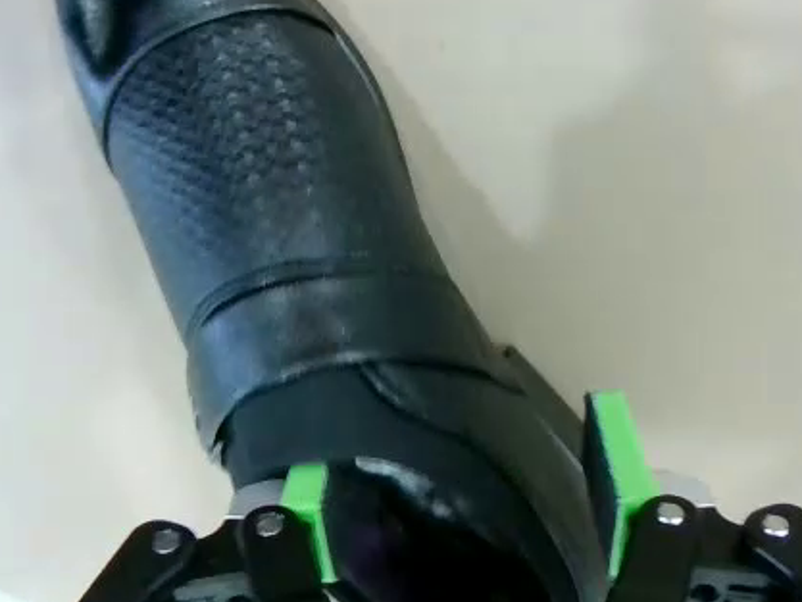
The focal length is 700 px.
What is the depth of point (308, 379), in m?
0.139
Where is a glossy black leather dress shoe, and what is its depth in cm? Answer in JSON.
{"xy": [337, 345], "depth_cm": 14.7}
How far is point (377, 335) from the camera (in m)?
0.150
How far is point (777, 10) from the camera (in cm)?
17.9
